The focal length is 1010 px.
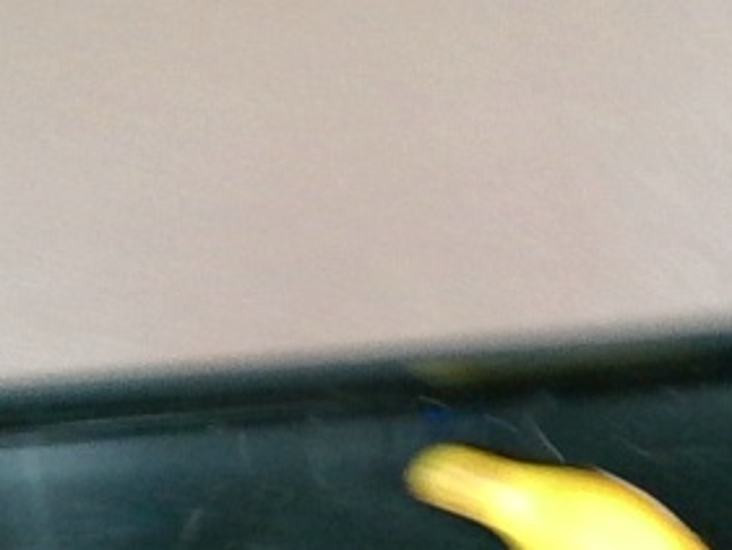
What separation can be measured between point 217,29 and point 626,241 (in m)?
0.131

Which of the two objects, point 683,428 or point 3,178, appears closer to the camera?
point 683,428

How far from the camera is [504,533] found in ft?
0.880

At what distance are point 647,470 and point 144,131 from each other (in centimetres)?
17.1

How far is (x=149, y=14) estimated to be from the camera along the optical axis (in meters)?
0.299

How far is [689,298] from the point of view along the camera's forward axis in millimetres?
278

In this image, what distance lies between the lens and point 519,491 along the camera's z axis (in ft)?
0.862

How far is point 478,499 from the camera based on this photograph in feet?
0.874

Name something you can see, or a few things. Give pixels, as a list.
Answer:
- box wall (337, 374)

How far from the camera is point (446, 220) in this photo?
0.938 ft

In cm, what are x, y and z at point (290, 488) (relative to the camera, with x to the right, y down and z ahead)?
(-2.1, 6.0, 27.9)

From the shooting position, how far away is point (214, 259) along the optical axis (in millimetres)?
291

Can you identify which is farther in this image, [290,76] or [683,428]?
[290,76]

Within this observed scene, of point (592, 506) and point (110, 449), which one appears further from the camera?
point (110, 449)

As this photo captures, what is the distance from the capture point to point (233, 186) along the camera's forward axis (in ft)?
0.959

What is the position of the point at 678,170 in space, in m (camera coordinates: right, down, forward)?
(0.087, -0.029, 0.281)

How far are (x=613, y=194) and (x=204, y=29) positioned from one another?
0.126 meters

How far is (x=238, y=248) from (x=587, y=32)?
0.116 metres
